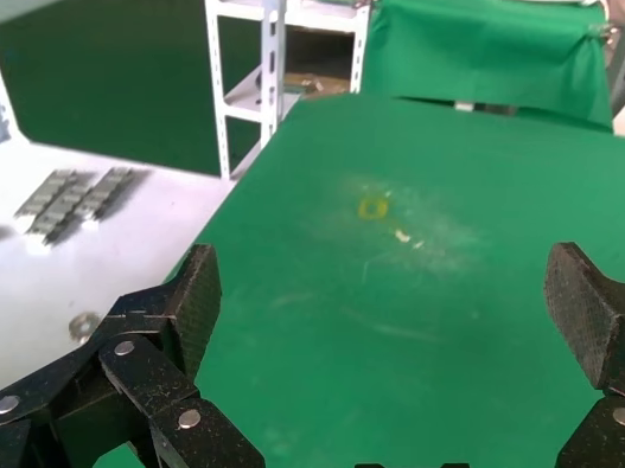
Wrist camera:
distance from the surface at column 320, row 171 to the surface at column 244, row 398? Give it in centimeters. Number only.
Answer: 31
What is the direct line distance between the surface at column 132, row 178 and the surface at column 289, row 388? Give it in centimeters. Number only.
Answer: 50
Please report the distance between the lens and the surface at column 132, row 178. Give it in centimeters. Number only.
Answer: 78
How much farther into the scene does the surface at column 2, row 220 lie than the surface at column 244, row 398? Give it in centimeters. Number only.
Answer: 30
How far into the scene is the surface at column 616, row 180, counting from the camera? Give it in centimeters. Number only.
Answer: 65
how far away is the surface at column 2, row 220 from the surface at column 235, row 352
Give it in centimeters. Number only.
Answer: 45
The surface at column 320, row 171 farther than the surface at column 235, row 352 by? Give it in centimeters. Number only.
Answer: 20
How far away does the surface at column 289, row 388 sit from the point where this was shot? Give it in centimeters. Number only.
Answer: 40
